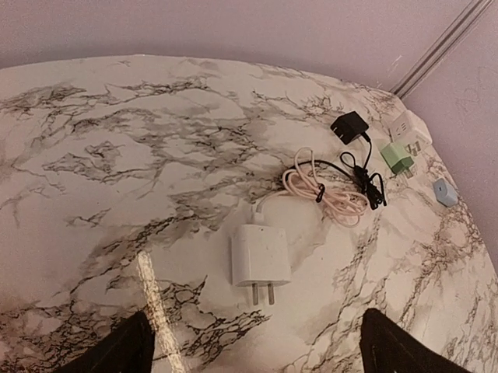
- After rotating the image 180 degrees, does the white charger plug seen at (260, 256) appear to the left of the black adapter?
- No
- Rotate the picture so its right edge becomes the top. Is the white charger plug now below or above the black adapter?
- Below
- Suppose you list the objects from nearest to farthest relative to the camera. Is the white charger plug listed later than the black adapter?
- No
